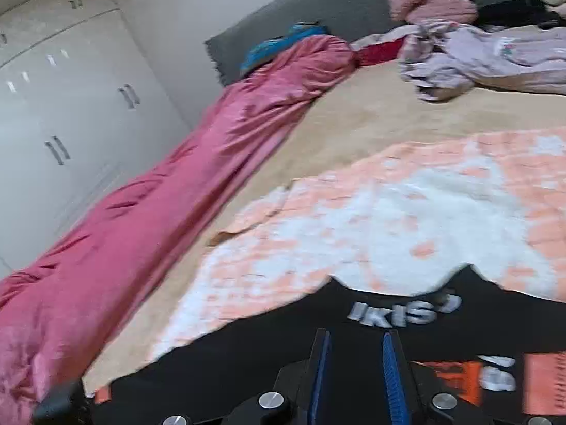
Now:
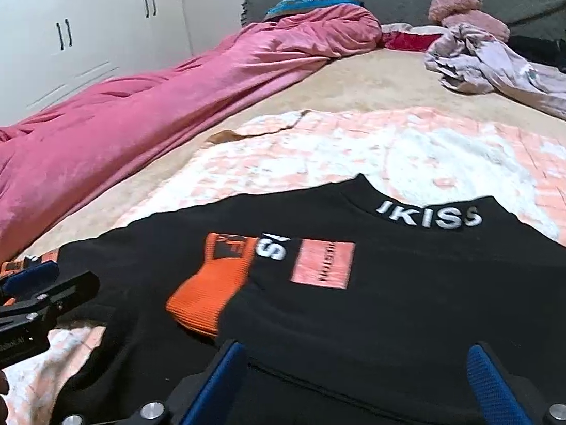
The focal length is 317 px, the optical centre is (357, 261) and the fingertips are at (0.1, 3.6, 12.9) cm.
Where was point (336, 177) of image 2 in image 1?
[319, 273]
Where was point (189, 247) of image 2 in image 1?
[206, 382]
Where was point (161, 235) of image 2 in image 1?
[184, 370]
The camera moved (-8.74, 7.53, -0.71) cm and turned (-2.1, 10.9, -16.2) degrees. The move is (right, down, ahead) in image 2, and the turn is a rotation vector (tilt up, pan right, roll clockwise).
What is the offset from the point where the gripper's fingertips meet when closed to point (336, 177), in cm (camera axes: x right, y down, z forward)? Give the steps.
Same point in image 1: (319, 273)
Lens distortion: small
Corrected for the turn = (319, 273) rotated by (2.1, -10.9, 16.2) degrees = (256, 241)
Disparity in x = 256 - 336 = -80 px
Pixels from centre = 256 - 357 = -101 px
Depth = (focal length * move right - pixels from centre * move ahead) / disparity = (317 * (-8.74) - (-101) * (-0.71)) / (-80) = (-2770.58 - 71.71) / (-80) = -2842.29 / (-80) = 35.5 cm
Right of the camera ~ -2.3 cm
Down from the camera ~ -9.7 cm
Offset = (right, down, depth) - fingertips = (-2.3, -9.7, 35.5) - (0.1, 3.6, 12.9) = (-2.4, -13.3, 22.6) cm
If I closed now, would that point be between the fingertips? no
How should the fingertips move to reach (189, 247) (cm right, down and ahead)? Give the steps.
Same point in image 1: (206, 382)
Lens distortion: too large to triangulate
Depth by eye ~ 26.2 cm
Right of the camera ~ -15.4 cm
Down from the camera ~ -1.3 cm
Offset = (right, down, depth) - fingertips = (-15.4, -1.3, 26.2) - (0.1, 3.6, 12.9) = (-15.5, -4.9, 13.3) cm
If I closed now, would that point be between the fingertips? no
